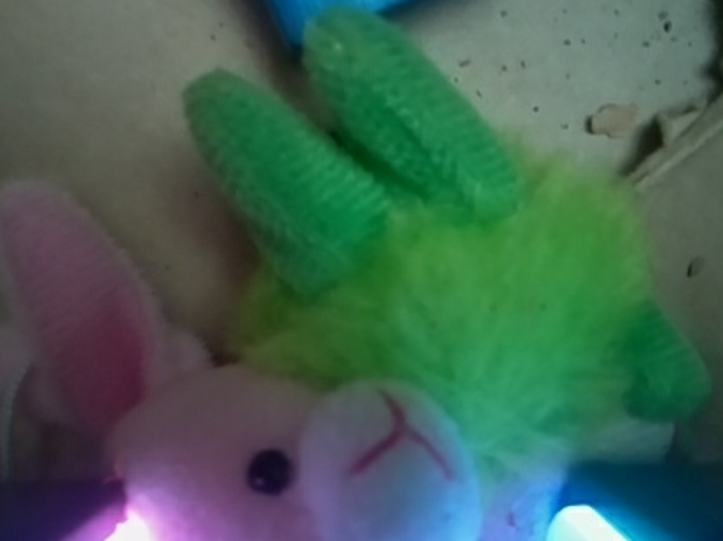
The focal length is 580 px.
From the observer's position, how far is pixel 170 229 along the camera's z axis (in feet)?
0.239

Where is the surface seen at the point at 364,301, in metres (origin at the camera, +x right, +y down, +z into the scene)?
(0.000, 0.004, 0.070)

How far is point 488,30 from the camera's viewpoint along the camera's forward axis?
0.243ft

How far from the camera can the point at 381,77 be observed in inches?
2.56

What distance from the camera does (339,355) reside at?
0.070 meters

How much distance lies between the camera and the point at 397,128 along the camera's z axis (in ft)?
0.221

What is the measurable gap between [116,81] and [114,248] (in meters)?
0.021

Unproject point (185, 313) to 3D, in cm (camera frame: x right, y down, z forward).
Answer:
(-2.4, 0.6, 7.6)

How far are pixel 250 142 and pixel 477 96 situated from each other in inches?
1.17

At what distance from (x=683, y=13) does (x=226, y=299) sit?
2.81 inches

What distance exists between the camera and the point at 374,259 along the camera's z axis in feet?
0.230

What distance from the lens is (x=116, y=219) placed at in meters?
0.072

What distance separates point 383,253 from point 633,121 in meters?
0.038

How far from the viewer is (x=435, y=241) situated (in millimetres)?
71

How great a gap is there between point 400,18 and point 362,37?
0.013 m

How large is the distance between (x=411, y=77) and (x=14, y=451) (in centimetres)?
7.2

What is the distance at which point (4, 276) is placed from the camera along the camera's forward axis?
0.070 metres

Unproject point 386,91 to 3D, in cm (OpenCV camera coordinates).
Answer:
(0.3, -2.0, 6.5)
